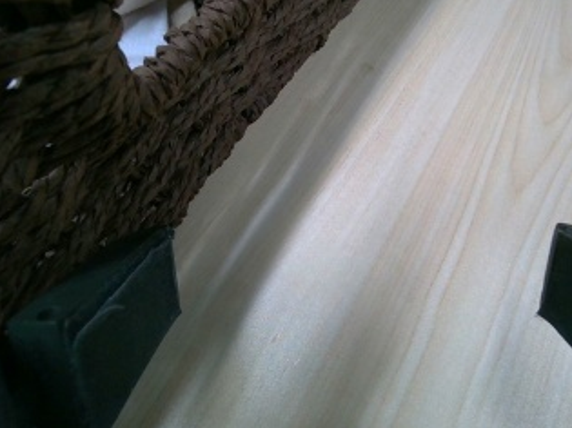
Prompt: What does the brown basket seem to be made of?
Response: Woven plant fibre, like wicker

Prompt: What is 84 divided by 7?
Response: 12

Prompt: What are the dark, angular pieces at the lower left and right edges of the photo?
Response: They look like the fingers of the gripper that carries the camera.

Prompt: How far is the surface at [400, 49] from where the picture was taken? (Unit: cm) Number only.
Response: 17.7

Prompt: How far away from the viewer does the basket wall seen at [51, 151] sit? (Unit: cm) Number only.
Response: 7.5

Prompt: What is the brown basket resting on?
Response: The basket is on a pale surface with wood grain.

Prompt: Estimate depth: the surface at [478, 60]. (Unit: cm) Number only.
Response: 17.7

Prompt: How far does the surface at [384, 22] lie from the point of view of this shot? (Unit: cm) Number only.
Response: 18.4

